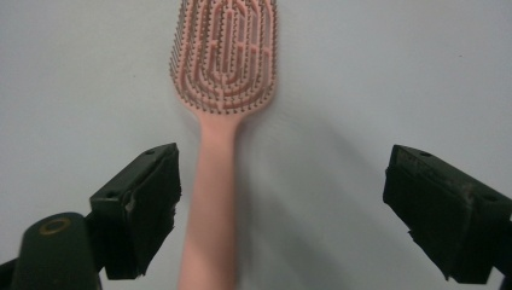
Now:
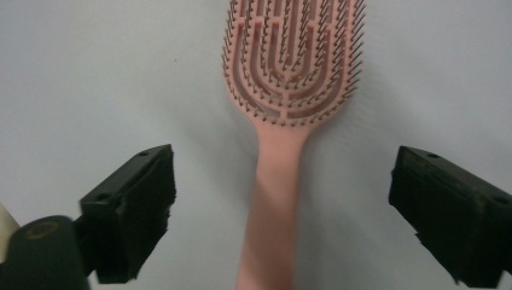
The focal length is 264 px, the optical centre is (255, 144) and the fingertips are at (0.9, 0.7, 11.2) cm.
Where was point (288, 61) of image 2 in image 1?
[223, 70]
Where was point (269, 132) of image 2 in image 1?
[208, 119]
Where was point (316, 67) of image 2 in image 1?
[246, 73]
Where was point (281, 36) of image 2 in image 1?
[217, 52]
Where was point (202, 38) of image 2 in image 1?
[155, 58]
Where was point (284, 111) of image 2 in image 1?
[220, 104]
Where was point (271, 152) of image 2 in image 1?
[210, 135]
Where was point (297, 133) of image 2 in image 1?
[231, 119]
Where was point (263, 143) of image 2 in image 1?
[204, 128]
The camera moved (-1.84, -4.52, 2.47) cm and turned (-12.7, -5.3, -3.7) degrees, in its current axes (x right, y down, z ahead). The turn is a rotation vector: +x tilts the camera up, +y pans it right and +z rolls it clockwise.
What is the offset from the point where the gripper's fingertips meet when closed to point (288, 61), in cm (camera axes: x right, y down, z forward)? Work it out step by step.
In image 1: (223, 70)
Lens distortion: small
Without the rotation = (223, 70) rotated by (12.7, 5.3, 3.7) degrees = (253, 1)
Disparity in y = 1 - 61 = -60 px
Pixels from centre = 1 - 144 = -143 px
Depth = (focal length * move down - pixels from centre * move ahead) / disparity = (264 * (-4.52) - (-143) * 2.47) / (-60) = (-1193.28 - (-353.21)) / (-60) = -840.07 / (-60) = 14.0 cm
Right of the camera = (x - centre x) * depth / focal length = (288 - 255) * 14.0 / 264 = 1.8 cm
Down from the camera = (y - centre y) * depth / focal length = (61 - 144) * 14.0 / 264 = -4.4 cm
From the fingertips = (right, down, depth) - fingertips = (1.8, -4.4, 14.0) - (0.9, 0.7, 11.2) = (0.9, -5.1, 2.8) cm
Would the fingertips close on that exact spot? no
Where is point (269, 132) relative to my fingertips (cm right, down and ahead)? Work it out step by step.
In image 1: (208, 119)
Lens distortion: small
Without the rotation = (208, 119) rotated by (12.7, 5.3, 3.7) degrees = (235, 56)
Disparity in y = 56 - 132 = -76 px
Pixels from centre = 56 - 144 = -88 px
Depth = (focal length * move down - pixels from centre * move ahead) / disparity = (264 * (-4.52) - (-88) * 2.47) / (-76) = (-1193.28 - (-217.36)) / (-76) = -975.92 / (-76) = 12.8 cm
Right of the camera = (x - centre x) * depth / focal length = (269 - 255) * 12.8 / 264 = 0.7 cm
Down from the camera = (y - centre y) * depth / focal length = (132 - 144) * 12.8 / 264 = -0.6 cm
From the fingertips = (right, down, depth) - fingertips = (0.7, -0.6, 12.8) - (0.9, 0.7, 11.2) = (-0.2, -1.3, 1.6) cm
Would the fingertips close on that exact spot? no
